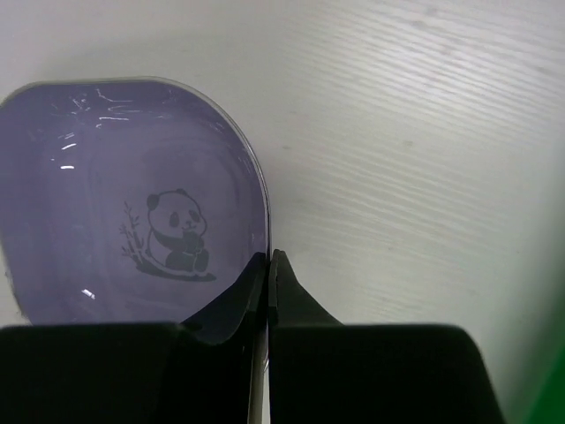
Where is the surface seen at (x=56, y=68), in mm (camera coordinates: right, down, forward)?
(-116, -74, 175)

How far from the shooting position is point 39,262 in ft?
0.620

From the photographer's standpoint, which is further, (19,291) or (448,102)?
(19,291)

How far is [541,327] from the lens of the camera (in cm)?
18.5

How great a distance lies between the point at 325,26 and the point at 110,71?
10.7cm

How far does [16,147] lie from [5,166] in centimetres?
1.1

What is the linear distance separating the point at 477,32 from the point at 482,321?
0.476ft

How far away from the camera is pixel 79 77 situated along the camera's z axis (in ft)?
0.573

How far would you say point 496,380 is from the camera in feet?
0.640

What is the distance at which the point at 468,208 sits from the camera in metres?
0.173

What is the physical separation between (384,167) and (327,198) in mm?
32

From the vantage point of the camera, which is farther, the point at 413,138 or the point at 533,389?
the point at 533,389

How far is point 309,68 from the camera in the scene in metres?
0.165

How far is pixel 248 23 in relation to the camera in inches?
6.39

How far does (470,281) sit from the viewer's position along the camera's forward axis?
0.182 metres

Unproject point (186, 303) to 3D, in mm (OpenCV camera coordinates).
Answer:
(-53, 48, 190)

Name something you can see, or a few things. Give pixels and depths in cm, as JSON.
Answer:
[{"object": "lavender panda plate", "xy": [132, 194], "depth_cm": 18.0}]
